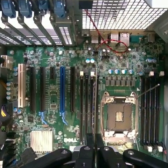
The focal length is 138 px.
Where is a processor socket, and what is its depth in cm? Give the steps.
Pixel: (118, 115)
Opposite edges: (119, 95), (119, 141)
Size in pixels = 141 - 95 = 46 px
Actual size ≈ 9.2 cm
Distance = focal length * actual size / size in pixels = 138 * 9.2 / 46 = 27.6 cm
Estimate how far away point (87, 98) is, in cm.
28.2
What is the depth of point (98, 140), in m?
0.121
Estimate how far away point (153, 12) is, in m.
0.184
